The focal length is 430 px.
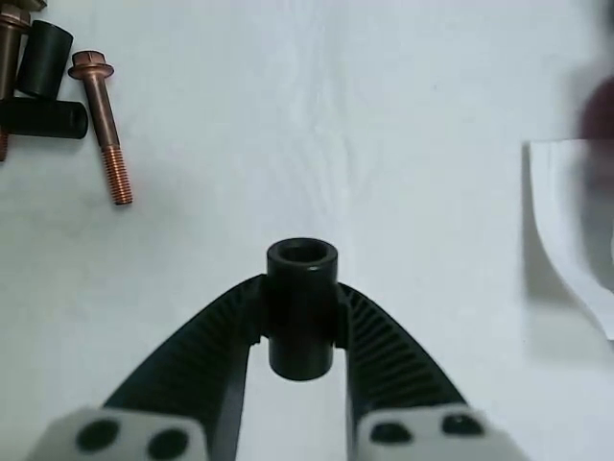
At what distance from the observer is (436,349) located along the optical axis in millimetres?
237

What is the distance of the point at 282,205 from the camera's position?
0.753 feet

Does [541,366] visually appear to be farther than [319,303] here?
Yes

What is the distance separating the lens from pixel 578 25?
24.5cm

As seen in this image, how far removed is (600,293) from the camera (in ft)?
0.747

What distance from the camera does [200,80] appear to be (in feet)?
0.740

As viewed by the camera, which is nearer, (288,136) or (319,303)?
(319,303)

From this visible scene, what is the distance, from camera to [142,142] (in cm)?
22.3

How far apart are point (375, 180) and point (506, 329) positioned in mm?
110

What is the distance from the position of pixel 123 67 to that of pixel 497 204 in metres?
0.211

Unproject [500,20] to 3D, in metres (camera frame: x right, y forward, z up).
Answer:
(0.102, 0.240, 0.116)

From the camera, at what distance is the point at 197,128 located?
0.740ft

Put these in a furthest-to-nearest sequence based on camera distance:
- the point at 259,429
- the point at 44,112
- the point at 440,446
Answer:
the point at 259,429 > the point at 44,112 > the point at 440,446

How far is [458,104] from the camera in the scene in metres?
0.238

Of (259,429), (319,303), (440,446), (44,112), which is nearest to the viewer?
(440,446)

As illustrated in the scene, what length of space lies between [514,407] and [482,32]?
0.208 m

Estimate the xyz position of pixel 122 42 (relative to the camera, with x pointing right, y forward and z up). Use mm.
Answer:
(-99, 222, 96)

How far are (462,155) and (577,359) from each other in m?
0.132

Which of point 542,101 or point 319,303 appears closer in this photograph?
point 319,303

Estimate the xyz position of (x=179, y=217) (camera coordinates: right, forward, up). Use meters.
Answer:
(-0.071, 0.225, 0.007)

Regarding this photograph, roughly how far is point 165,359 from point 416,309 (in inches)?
6.51

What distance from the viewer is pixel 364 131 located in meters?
0.233

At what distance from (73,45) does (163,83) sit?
48mm
